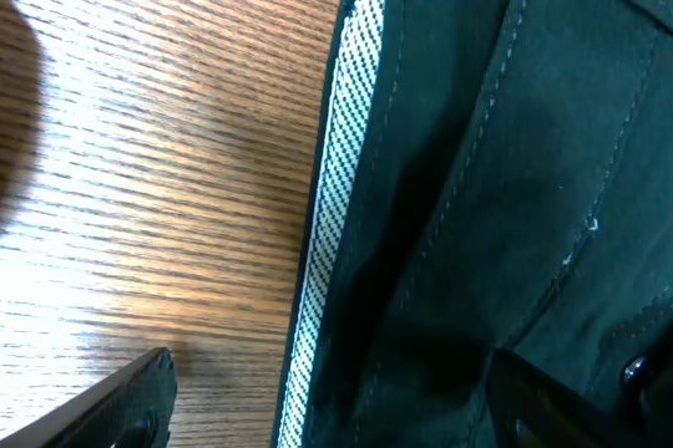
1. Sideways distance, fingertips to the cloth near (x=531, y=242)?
5.9 cm to the right
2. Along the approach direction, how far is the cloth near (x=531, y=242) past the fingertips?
3.5 cm
